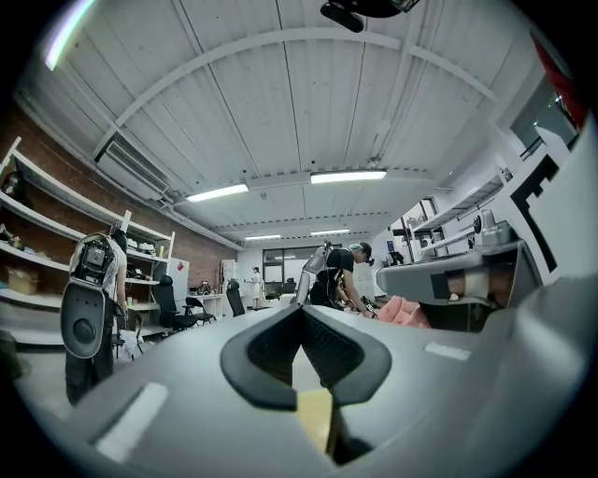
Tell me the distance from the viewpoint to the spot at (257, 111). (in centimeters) 126.8 cm.
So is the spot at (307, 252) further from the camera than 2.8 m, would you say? Yes.
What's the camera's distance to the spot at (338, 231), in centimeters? 459.8 cm.
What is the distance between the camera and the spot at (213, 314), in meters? 3.298 m.
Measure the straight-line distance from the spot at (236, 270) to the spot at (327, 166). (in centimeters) 451.5 cm.
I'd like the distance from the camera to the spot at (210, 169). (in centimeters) 203.3 cm.
